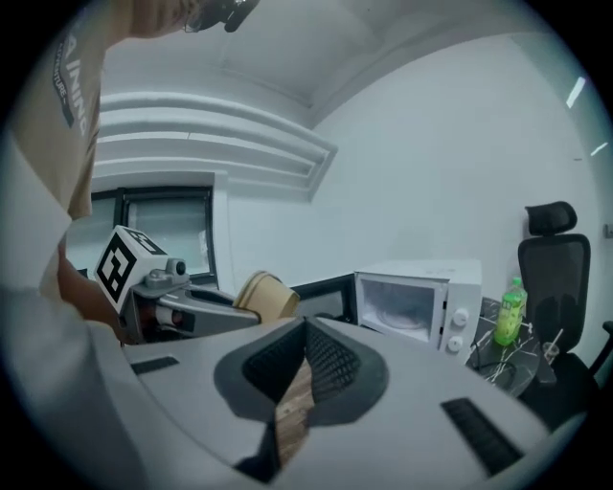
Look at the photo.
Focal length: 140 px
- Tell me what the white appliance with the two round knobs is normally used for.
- It is a microwave, normally used for heating food.
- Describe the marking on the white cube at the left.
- Black-and-white square marker pattern
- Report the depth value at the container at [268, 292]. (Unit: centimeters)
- 14.9 cm
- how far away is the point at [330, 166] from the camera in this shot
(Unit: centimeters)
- 135.4 cm
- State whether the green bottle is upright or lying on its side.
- The green bottle is upright.
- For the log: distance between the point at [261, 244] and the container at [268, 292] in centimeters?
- 124.0 cm
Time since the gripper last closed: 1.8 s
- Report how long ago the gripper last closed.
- The gripper last closed 1.8 s ago.
